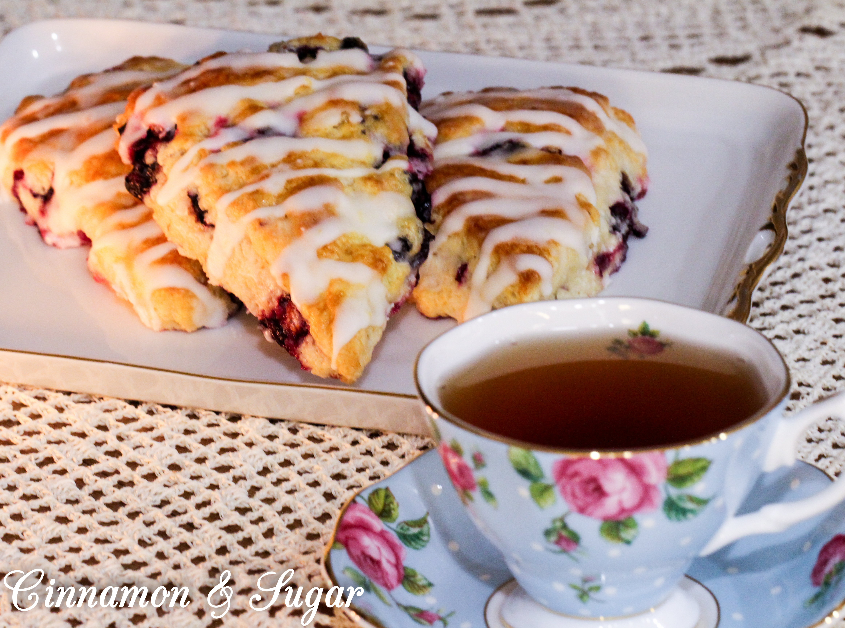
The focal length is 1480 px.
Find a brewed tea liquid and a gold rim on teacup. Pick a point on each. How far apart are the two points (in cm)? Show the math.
Brewed tea liquid: at (607, 399), depth ~ 39.1 cm
Gold rim on teacup: at (599, 454), depth ~ 35.9 cm
Difference in the image plane ~ 1.3 cm
Depth difference = 39.1 - 35.9 = 3.2 cm
Distance = sqrt(difference in the image plane**2 + depth difference**2) = sqrt(1.3**2 + 3.2**2) = 3.5 cm
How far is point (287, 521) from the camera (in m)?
0.471
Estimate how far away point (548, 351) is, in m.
0.410
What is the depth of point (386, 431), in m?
0.519
